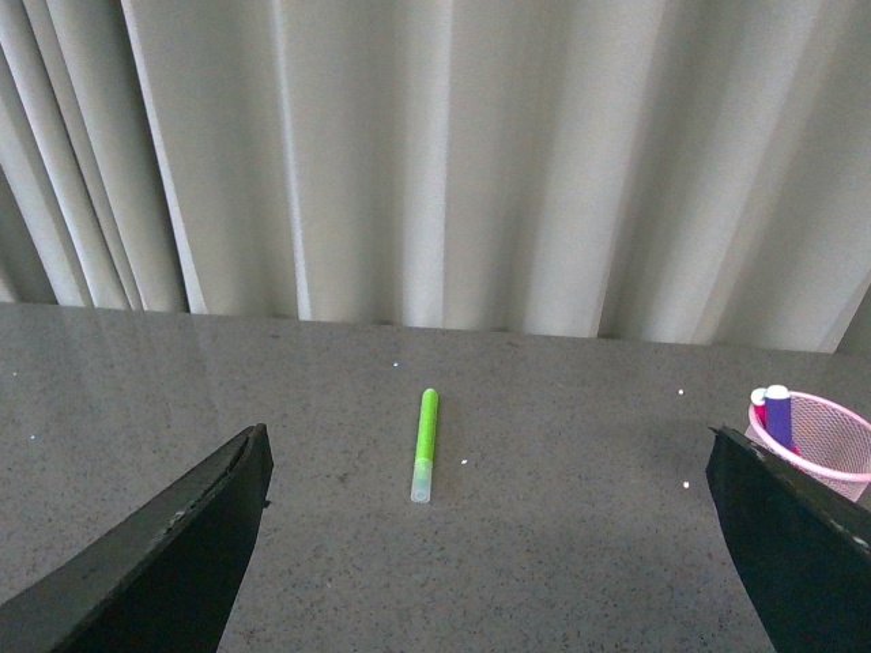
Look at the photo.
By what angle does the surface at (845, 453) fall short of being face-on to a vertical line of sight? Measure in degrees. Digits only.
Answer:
73
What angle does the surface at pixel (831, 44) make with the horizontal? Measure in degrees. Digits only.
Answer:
86
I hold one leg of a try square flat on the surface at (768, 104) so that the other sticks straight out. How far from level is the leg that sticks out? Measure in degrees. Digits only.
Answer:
6
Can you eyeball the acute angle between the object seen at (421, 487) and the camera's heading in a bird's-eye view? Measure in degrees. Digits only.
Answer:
1
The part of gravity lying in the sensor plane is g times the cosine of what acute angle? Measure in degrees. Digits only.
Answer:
30
